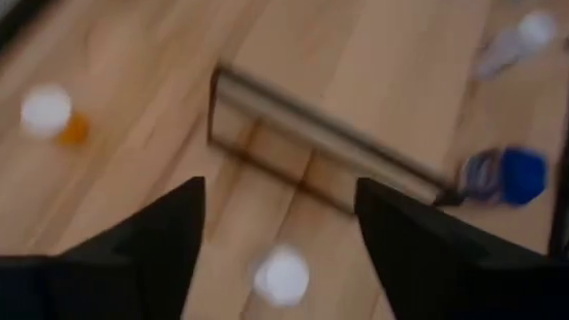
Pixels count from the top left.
viewer distance to the white cap at pixel [45, 112]:
0.314 metres
the white cap at pixel [45, 112] left or right of hand:
left
